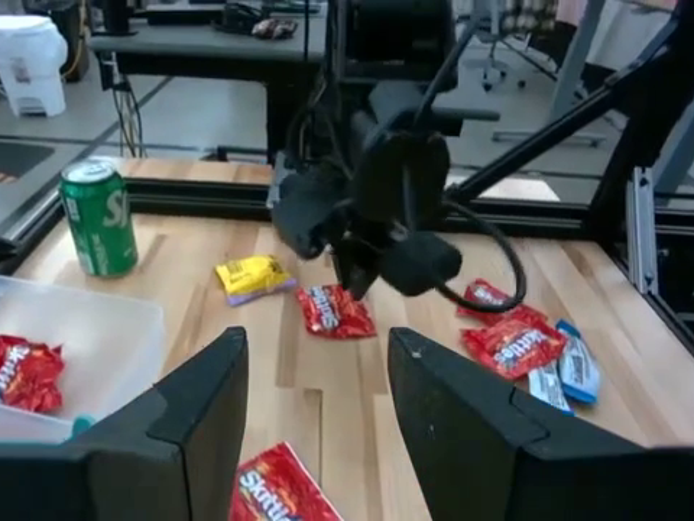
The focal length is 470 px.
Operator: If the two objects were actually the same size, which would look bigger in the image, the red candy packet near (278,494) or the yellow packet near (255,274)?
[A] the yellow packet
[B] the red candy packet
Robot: B
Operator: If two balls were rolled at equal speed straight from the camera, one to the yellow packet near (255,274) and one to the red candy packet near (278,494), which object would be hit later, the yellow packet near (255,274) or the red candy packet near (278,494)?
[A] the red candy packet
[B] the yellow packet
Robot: B
